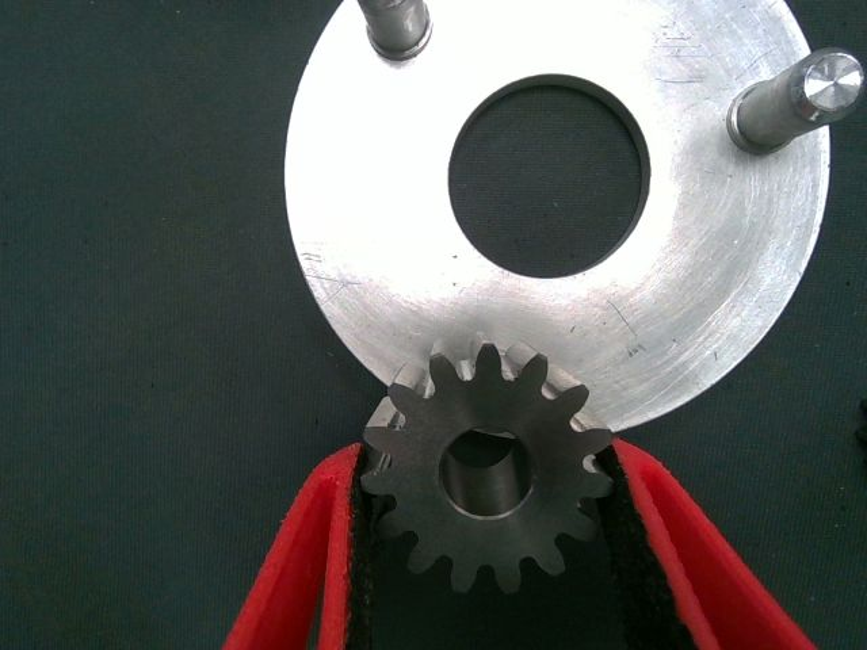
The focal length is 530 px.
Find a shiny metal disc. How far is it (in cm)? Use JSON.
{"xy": [652, 324], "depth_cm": 13.6}
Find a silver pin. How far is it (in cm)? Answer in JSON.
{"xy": [810, 95], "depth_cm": 10.3}
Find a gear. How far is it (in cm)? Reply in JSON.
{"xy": [465, 427], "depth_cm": 8.5}
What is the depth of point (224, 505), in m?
0.156
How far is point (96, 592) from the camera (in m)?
0.162
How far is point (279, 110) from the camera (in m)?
0.143
